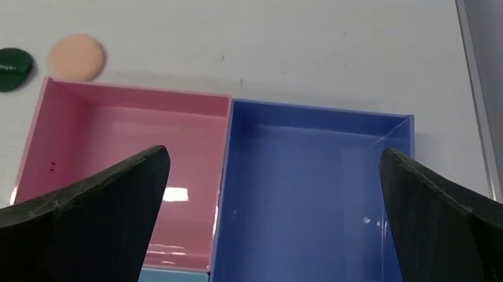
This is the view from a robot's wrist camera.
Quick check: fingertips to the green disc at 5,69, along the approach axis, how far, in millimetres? 202 mm.
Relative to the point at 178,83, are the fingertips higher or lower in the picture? Lower.
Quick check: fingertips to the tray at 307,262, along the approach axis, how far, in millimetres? 36 mm.
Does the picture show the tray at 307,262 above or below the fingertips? Below.
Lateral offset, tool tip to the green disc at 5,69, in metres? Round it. 0.30 m to the left.
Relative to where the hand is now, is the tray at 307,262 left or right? Right.
